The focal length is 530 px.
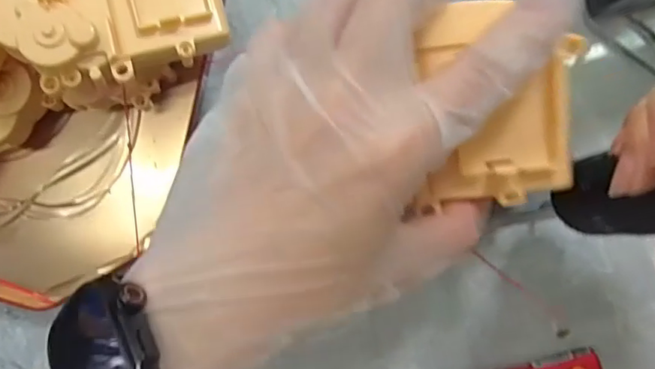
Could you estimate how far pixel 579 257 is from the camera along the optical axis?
0.29 m

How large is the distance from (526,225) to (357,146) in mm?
162

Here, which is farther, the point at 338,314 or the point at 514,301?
the point at 514,301

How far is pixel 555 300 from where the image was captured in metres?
0.29

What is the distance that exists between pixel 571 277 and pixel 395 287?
0.472 feet

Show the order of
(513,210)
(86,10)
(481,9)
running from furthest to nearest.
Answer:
(513,210)
(86,10)
(481,9)

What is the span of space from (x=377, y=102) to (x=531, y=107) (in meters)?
0.07

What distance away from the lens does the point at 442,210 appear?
20.5cm

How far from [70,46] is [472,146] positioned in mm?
161

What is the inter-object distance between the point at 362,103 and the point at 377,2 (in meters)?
0.03

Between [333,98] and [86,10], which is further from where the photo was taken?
[86,10]

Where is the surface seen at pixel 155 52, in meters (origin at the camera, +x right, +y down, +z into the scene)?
(-0.074, -0.056, 0.220)

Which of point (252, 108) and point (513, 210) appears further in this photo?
point (513, 210)

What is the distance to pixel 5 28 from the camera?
202mm

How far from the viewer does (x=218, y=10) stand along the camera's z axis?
23.1 cm

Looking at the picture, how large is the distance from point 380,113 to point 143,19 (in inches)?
4.78

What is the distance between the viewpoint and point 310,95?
16.4 centimetres

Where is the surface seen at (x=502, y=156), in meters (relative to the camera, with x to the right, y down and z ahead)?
(0.060, -0.010, 0.200)

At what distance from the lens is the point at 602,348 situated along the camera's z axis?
0.29 metres

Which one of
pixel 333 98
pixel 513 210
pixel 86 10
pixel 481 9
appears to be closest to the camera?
pixel 333 98

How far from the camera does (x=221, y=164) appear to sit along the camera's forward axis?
17.4 centimetres

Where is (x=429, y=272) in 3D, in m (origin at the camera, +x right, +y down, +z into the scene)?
(0.034, 0.030, 0.193)

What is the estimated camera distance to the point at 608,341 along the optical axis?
0.952 ft
